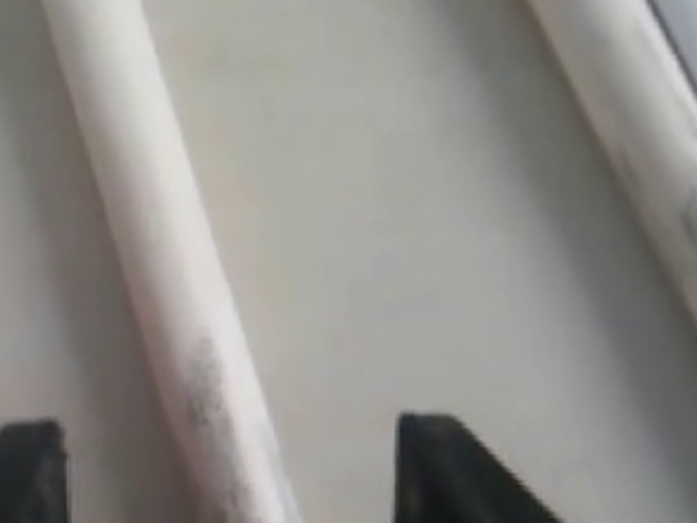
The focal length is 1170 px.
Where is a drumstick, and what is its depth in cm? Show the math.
Position in the image: (191, 329)
Edges: (126, 281), (217, 253)
Apparent size = √((217 - 126)² + (281 - 253)²) = 95 px
Real size ≈ 1.3 cm
Depth = focal length × real size / apparent size = 1170 × 1.3 / 95 = 16.0 cm
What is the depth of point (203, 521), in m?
0.16
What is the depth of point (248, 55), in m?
0.17
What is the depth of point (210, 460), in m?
0.16
